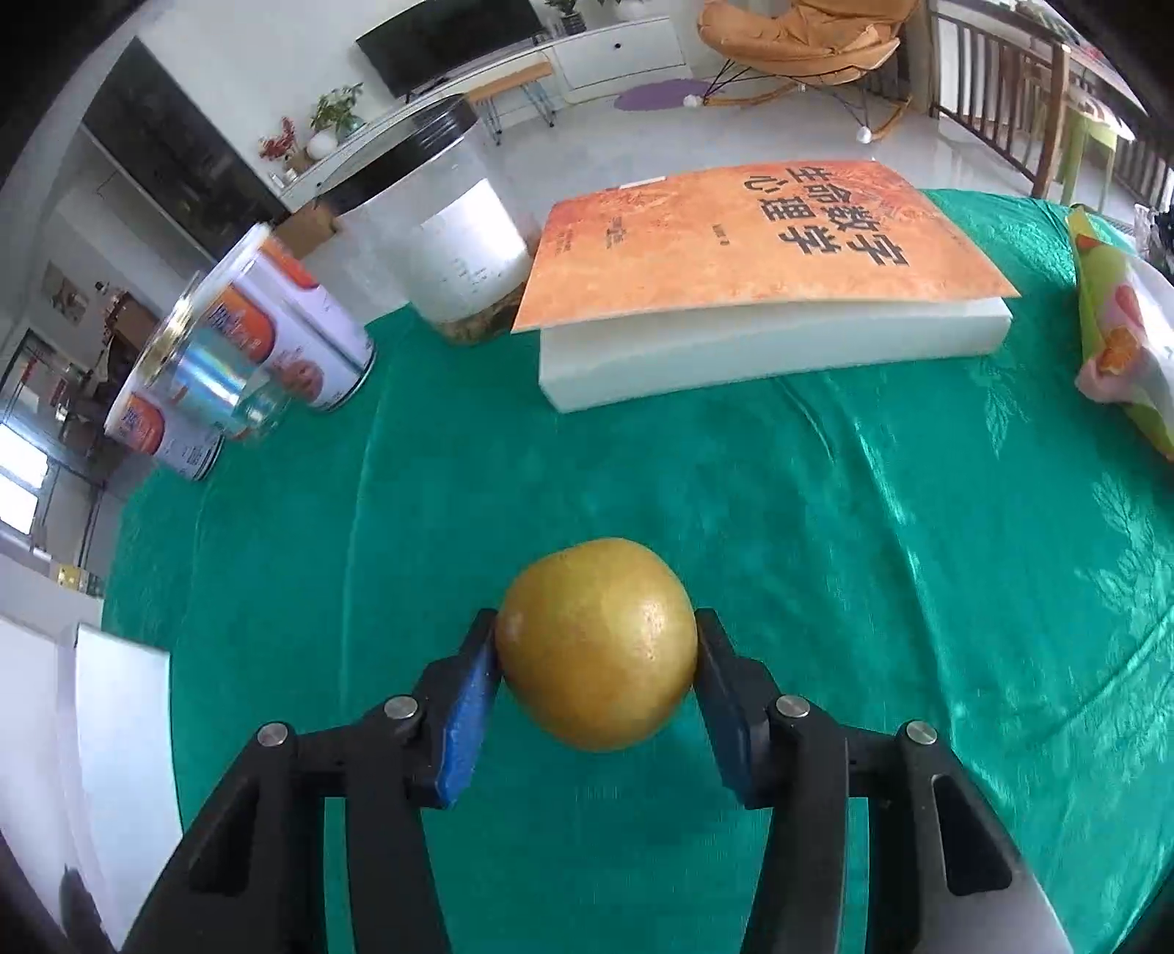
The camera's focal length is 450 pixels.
Planning a pinch grasp: is the yellow round fruit located at (596, 630) narrower than the 90 mm finger gap? Answer: Yes.
distance from camera to the yellow round fruit located at (596, 630)? Measure in mm. Answer: About 87 mm.
